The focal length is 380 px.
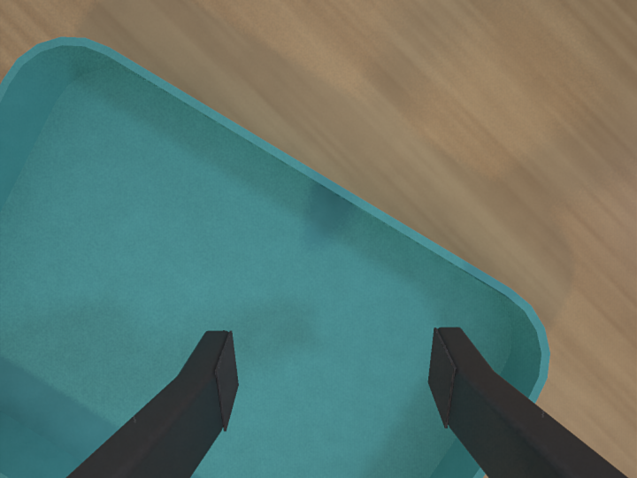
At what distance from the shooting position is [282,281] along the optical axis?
14.6cm

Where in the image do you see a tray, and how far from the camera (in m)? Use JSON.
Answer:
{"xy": [218, 248], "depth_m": 0.146}

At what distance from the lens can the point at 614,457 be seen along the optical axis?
5.74 inches

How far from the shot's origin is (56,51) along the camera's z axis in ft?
0.413

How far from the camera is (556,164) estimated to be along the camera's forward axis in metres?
0.139

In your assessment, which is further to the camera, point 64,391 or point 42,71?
point 64,391

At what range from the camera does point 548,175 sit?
0.457 ft

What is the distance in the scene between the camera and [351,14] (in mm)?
139

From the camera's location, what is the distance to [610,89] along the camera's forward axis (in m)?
0.136

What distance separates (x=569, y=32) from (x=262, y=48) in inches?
4.38

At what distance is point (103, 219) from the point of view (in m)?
0.148

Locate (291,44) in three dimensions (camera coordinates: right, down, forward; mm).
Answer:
(-10, -73, 142)

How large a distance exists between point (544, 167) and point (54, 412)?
0.216 metres

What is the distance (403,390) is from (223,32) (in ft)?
0.502

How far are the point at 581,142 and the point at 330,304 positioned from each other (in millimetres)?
110

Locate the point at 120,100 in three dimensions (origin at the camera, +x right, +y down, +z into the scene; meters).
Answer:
(-0.075, -0.053, 0.144)
